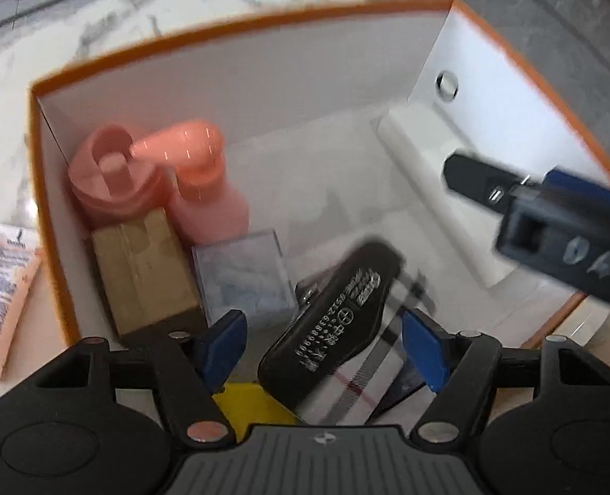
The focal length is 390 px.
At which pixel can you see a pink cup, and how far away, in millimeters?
[117, 178], 171 millimeters

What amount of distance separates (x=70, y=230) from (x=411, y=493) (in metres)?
0.169

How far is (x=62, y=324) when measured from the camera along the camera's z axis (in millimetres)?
108

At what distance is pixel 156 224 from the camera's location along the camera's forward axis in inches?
7.44

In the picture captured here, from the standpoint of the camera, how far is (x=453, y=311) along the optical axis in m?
0.254

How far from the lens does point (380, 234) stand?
10.70 inches

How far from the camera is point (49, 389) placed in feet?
0.216

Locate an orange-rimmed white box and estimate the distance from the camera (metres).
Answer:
(238,26), 0.188 metres

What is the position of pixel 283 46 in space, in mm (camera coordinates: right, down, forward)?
(-14, -122, 217)

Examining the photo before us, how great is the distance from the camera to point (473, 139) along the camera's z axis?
292mm

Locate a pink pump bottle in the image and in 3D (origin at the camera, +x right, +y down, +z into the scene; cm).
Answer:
(206,188), at (-4.7, -2.8, 18.3)

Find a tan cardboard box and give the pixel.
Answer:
(144, 272)

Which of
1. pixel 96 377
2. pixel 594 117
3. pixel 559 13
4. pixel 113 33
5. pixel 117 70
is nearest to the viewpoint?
pixel 96 377

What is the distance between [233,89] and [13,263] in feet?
0.616

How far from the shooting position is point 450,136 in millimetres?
287

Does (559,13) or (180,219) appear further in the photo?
(559,13)

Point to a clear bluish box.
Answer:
(244, 278)

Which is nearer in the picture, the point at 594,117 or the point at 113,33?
the point at 113,33

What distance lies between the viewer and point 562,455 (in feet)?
0.155

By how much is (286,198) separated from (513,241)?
0.187 meters

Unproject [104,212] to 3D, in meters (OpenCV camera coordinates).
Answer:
(-0.105, -0.017, 0.186)

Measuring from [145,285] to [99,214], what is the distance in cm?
4.9
